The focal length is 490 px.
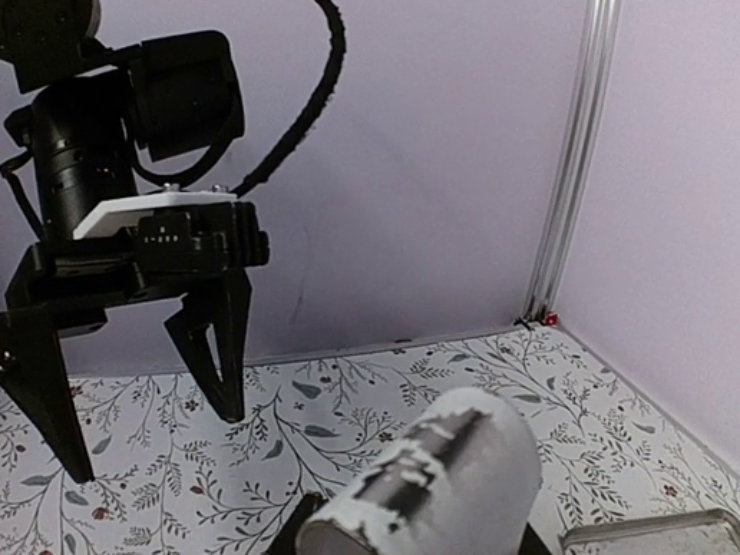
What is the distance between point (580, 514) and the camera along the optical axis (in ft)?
1.14

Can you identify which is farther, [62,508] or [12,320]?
[62,508]

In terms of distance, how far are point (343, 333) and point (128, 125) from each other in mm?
407

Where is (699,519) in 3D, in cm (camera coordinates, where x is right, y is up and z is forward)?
(28.4, -21.7, 32.5)

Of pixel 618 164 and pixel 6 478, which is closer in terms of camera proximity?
pixel 6 478

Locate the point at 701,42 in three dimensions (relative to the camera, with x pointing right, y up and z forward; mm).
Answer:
(358, 255, 401)

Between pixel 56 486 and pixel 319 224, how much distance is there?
37.2cm

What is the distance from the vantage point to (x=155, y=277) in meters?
0.22

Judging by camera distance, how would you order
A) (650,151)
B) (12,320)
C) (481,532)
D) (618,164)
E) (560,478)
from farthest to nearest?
(618,164) → (650,151) → (560,478) → (12,320) → (481,532)

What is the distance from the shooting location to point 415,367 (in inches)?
20.73

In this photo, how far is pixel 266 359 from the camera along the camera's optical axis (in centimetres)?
56.9

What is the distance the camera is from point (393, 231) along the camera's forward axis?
571mm

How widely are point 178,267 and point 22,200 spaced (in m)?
0.18

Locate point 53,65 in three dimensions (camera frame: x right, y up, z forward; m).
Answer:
(-0.160, 0.104, 0.194)

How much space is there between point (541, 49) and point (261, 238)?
1.650ft

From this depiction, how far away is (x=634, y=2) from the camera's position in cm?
47.6

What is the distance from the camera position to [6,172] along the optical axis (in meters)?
0.23

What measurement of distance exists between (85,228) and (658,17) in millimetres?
602

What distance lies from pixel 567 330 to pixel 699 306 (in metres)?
0.23

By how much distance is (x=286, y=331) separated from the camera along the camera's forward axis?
0.58 metres

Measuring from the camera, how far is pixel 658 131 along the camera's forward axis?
480 mm

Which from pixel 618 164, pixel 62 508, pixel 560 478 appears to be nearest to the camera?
pixel 62 508

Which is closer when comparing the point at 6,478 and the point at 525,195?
the point at 6,478
